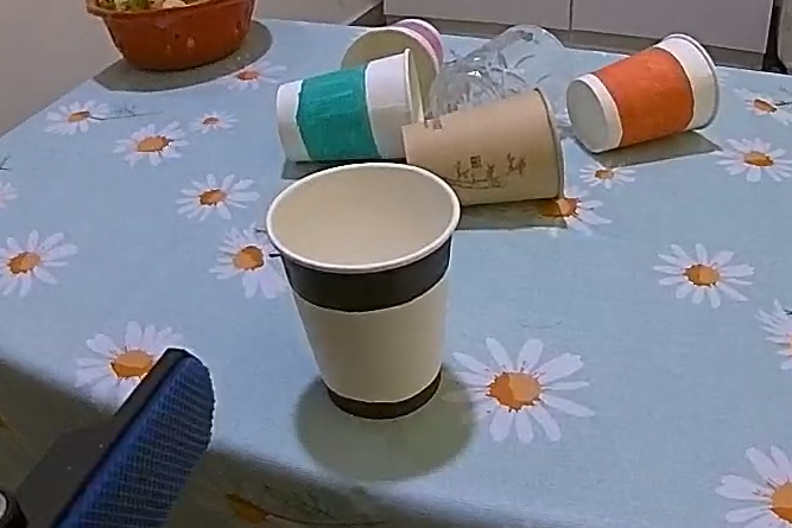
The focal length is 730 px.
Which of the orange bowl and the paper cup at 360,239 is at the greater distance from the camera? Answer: the orange bowl
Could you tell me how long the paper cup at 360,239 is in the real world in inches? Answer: 4.2 in
